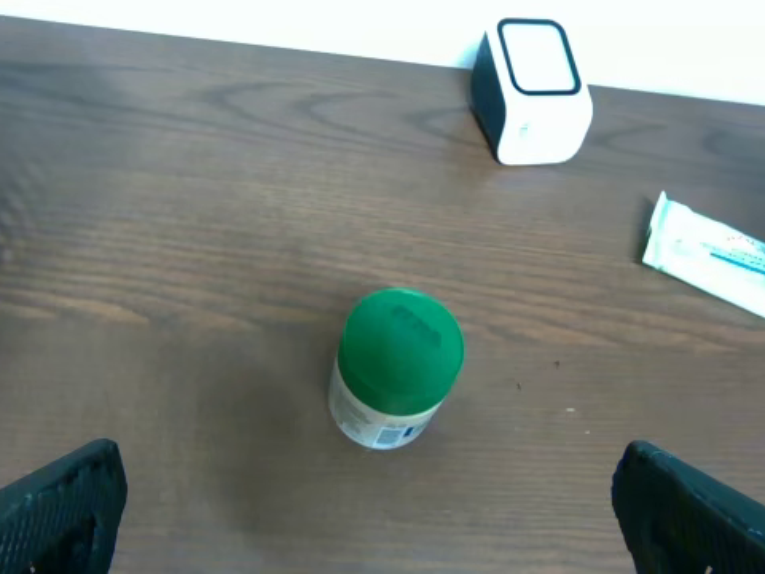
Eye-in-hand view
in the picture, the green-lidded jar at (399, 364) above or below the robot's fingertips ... above
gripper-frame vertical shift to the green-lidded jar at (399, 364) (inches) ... 3.1 down
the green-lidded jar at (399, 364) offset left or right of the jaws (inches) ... 0.7 to the right
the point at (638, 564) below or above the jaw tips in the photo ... below
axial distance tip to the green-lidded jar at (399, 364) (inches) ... 5.9
